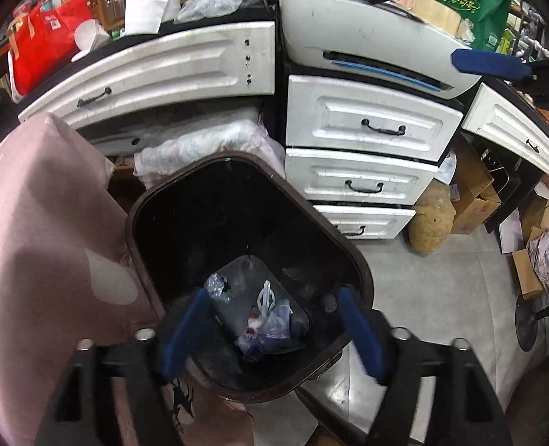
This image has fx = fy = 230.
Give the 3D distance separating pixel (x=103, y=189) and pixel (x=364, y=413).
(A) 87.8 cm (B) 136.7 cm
(A) 87.8 cm
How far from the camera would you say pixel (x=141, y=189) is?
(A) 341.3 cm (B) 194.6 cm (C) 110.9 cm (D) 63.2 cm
(D) 63.2 cm
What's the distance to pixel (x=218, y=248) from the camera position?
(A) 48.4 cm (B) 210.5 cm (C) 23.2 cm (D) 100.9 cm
(A) 48.4 cm
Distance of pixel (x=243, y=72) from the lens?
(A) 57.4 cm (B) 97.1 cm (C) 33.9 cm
(C) 33.9 cm
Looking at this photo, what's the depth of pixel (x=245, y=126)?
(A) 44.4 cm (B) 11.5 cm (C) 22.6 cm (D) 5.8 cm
(A) 44.4 cm
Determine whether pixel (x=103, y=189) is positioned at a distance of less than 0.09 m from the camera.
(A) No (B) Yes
(A) No
